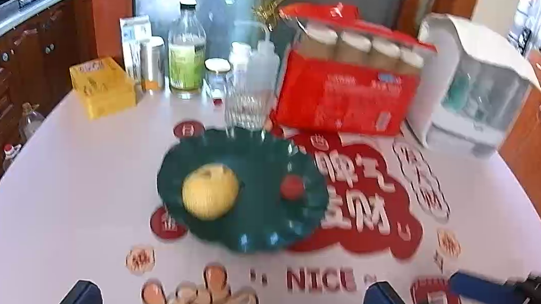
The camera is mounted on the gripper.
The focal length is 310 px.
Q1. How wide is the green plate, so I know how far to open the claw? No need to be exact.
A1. Approximately 24 cm.

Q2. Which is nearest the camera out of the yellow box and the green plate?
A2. The green plate.

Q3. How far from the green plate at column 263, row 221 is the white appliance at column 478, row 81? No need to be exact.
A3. Approximately 55 cm.

